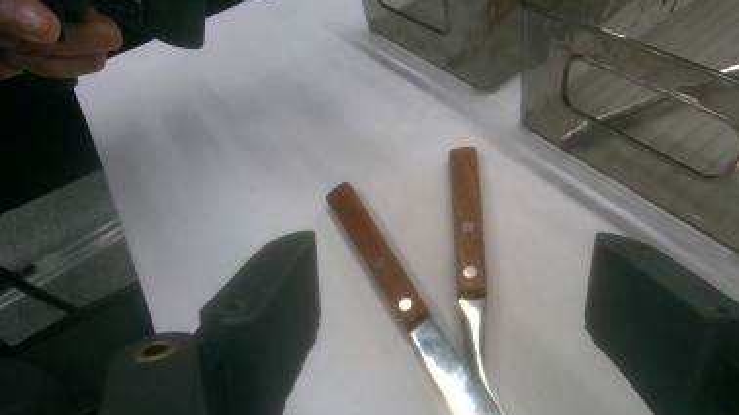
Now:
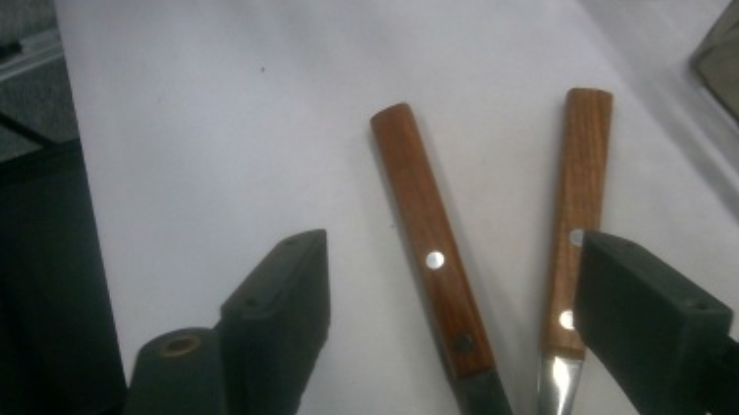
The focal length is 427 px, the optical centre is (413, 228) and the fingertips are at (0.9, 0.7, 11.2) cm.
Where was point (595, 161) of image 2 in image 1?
[470, 184]
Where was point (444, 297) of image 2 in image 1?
[388, 280]
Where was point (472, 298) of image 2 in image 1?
[408, 279]
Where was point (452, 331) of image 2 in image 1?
[397, 299]
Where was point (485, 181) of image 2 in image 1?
[408, 216]
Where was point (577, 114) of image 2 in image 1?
[454, 162]
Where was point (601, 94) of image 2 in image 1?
[467, 149]
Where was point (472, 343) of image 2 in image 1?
[410, 302]
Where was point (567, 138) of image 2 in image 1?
[452, 177]
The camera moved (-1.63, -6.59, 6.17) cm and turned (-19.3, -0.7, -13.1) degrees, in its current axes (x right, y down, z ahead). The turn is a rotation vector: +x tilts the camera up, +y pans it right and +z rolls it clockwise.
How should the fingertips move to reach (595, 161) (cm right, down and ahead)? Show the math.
Match in image 1: (470, 184)
Lens distortion: small
Corrected for the turn = (470, 184) rotated by (19.3, 0.7, 13.1) degrees = (508, 45)
Disparity in y = 45 - 161 = -116 px
Pixels from centre = 45 - 228 = -183 px
Depth = (focal length * move down - pixels from centre * move ahead) / disparity = (427 * (-6.59) - (-183) * 6.17) / (-116) = (-2813.93 - (-1129.11)) / (-116) = -1684.82 / (-116) = 14.5 cm
Right of the camera = (x - centre x) * depth / focal length = (595 - 413) * 14.5 / 427 = 6.2 cm
Down from the camera = (y - centre y) * depth / focal length = (161 - 228) * 14.5 / 427 = -2.3 cm
Offset = (right, down, depth) - fingertips = (6.2, -2.3, 14.5) - (0.9, 0.7, 11.2) = (5.3, -3.0, 3.3) cm
Between the fingers? no
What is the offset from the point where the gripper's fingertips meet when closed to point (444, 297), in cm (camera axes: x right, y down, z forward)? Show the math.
Match in image 1: (388, 280)
Lens distortion: small
Corrected for the turn = (388, 280) rotated by (19.3, 0.7, 13.1) degrees = (398, 129)
Disparity in y = 129 - 297 = -168 px
Pixels from centre = 129 - 228 = -99 px
Depth = (focal length * move down - pixels from centre * move ahead) / disparity = (427 * (-6.59) - (-99) * 6.17) / (-168) = (-2813.93 - (-610.83)) / (-168) = -2203.1 / (-168) = 13.1 cm
Right of the camera = (x - centre x) * depth / focal length = (444 - 413) * 13.1 / 427 = 1.0 cm
Down from the camera = (y - centre y) * depth / focal length = (297 - 228) * 13.1 / 427 = 2.1 cm
Offset = (right, down, depth) - fingertips = (1.0, 2.1, 13.1) - (0.9, 0.7, 11.2) = (0.1, 1.4, 1.9) cm
Between the fingers? no
